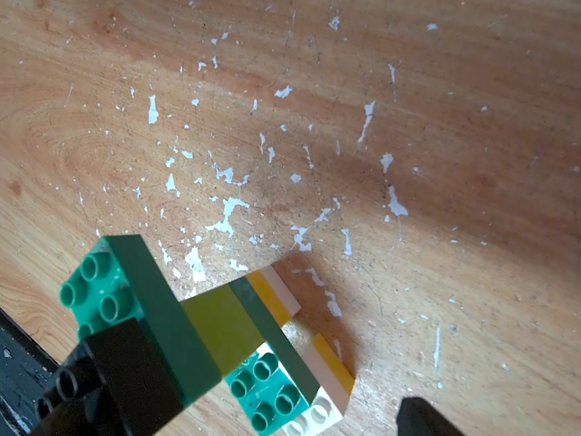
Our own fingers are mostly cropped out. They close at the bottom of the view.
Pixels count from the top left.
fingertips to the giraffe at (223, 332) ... 5.0 cm.
